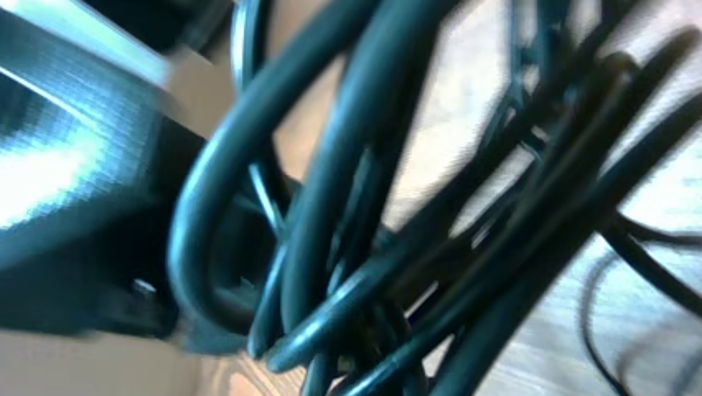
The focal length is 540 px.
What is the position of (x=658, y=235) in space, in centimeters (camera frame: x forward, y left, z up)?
(19.7, -12.0, -1.4)

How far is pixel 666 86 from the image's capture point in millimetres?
207

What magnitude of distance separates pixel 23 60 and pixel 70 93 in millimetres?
12

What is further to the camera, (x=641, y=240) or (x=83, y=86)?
(x=641, y=240)

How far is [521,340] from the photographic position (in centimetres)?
25.3

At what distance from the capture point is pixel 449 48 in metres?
0.372

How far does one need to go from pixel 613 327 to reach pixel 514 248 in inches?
6.57

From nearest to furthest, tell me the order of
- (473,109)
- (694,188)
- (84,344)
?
1. (694,188)
2. (473,109)
3. (84,344)

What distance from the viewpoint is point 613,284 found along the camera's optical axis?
21.2cm

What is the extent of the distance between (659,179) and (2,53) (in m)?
0.210

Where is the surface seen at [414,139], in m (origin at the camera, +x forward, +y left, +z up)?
(0.390, -0.048, 0.043)

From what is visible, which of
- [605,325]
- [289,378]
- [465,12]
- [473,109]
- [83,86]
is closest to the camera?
[83,86]

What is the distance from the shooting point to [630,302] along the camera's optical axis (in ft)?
0.665

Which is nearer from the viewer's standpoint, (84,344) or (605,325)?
(605,325)

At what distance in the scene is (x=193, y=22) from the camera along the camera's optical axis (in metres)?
0.181

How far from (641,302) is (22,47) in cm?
20.8

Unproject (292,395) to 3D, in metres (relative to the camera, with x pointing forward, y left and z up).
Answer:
(0.510, 0.054, -0.186)

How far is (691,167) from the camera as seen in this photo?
0.624ft

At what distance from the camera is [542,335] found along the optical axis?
0.792ft

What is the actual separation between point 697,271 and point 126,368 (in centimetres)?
87.7

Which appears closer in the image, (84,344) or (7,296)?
(7,296)

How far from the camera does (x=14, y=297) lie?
13.1 centimetres

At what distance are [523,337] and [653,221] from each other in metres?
0.086
